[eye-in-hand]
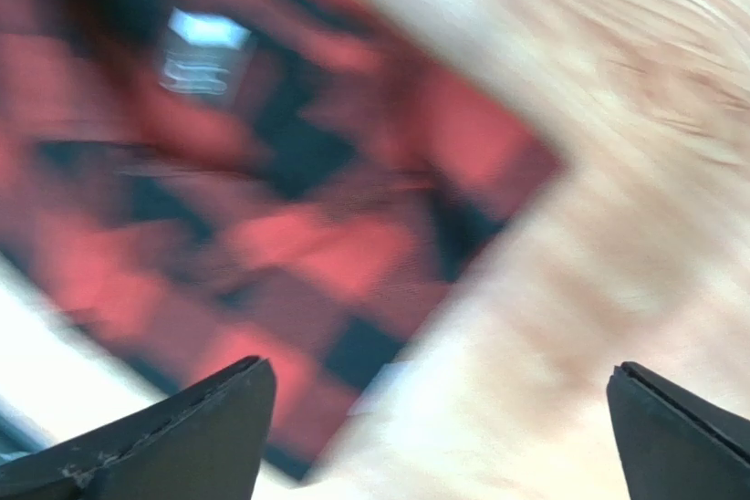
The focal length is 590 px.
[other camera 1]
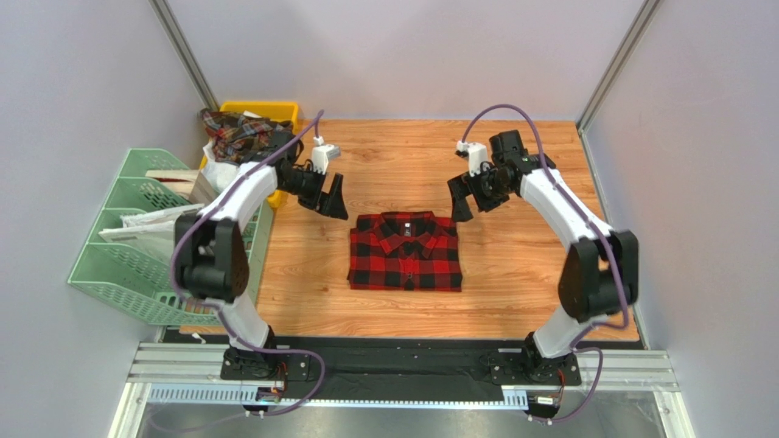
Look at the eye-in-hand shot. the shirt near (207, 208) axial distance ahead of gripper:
12.7 centimetres
